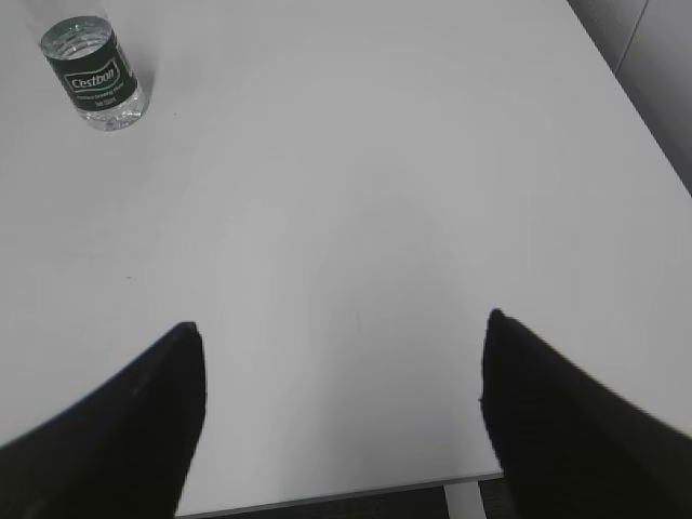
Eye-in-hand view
The estimated depth of pixel <49, 273> from the camera is 406 millimeters.
The estimated depth of pixel <386, 210> from the camera is 426 millimeters.
The estimated depth of pixel <398, 456> from the camera is 323 millimeters.
